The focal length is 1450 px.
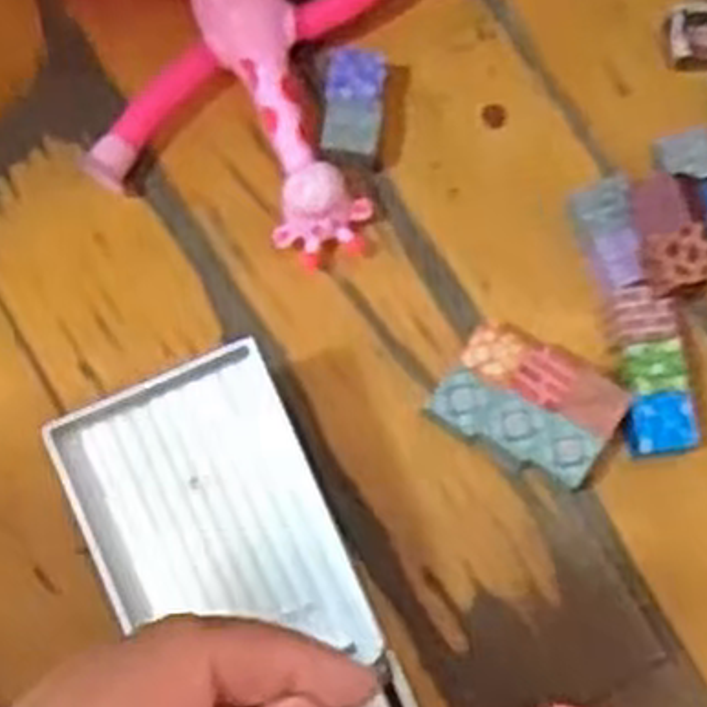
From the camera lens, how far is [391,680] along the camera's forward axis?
17.69 inches

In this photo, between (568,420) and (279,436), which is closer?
(279,436)

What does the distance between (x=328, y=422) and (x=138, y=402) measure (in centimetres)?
9.1

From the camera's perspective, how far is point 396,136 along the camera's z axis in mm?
573

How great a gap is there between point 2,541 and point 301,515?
4.83 inches

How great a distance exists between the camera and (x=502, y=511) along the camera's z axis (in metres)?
0.535

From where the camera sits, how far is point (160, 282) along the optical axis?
1.819 feet

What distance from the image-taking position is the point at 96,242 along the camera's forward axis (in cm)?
55.7

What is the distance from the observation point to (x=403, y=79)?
57.9cm

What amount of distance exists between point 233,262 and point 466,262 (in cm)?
9.0

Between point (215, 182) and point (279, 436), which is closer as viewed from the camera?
point (279, 436)

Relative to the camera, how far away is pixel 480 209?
56.9cm

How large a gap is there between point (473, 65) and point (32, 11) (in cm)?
17.7

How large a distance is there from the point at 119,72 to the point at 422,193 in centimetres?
13.0

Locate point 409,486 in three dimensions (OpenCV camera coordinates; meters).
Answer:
(0.021, 0.049, 0.535)

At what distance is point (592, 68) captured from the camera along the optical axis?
0.580 m

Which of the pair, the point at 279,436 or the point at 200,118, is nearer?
the point at 279,436

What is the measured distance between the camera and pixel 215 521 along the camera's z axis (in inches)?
18.86

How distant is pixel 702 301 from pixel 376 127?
13.9 centimetres

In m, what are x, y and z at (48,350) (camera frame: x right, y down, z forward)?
(-0.115, -0.001, 0.543)

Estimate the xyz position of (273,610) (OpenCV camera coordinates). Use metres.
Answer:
(-0.026, 0.085, 0.476)
